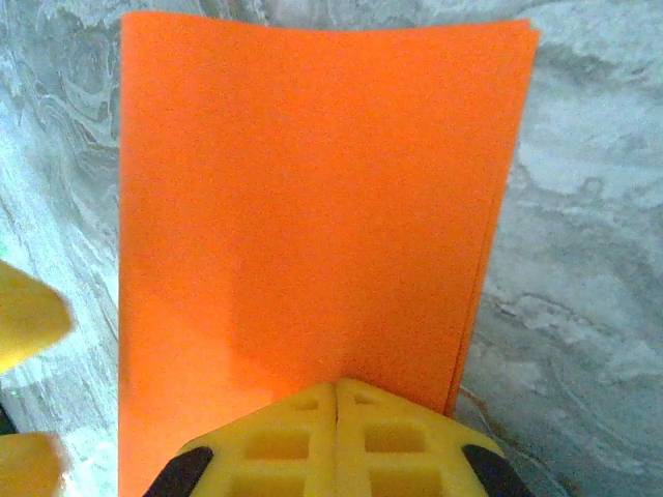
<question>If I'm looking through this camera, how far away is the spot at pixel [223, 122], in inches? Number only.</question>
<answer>4</answer>
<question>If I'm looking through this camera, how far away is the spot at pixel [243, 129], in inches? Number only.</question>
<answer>4</answer>
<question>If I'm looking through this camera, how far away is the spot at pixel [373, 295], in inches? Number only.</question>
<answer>3</answer>
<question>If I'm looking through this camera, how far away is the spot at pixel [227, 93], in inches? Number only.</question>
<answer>4</answer>
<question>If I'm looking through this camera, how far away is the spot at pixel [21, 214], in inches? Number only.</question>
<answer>9</answer>
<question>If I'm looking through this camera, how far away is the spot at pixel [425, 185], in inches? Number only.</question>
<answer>3</answer>
